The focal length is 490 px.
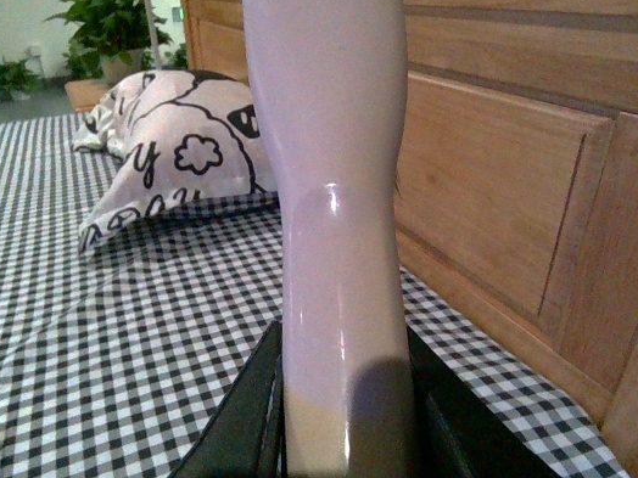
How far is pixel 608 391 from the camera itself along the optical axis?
423 millimetres

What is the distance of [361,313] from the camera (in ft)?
0.27

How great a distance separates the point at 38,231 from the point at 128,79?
341 mm

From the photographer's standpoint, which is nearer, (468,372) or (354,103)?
(354,103)

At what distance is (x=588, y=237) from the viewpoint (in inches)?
16.28

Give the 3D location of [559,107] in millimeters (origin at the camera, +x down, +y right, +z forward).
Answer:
(-111, 203, 415)

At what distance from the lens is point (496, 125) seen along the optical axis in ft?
1.57

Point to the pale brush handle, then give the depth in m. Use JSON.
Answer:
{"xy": [328, 167], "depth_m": 0.094}

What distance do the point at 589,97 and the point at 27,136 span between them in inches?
50.07

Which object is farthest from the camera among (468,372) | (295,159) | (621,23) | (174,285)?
(174,285)

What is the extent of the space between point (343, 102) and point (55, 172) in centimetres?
105.5

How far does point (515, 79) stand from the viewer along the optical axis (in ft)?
1.47

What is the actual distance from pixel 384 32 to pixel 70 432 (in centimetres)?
45.3

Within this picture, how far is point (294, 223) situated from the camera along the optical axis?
0.09 m

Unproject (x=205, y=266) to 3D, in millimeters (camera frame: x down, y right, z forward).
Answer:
(38, -155, 653)

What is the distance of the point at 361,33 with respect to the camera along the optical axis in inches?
4.02

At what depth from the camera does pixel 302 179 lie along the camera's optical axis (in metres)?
0.10

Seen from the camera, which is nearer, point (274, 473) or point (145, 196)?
point (274, 473)
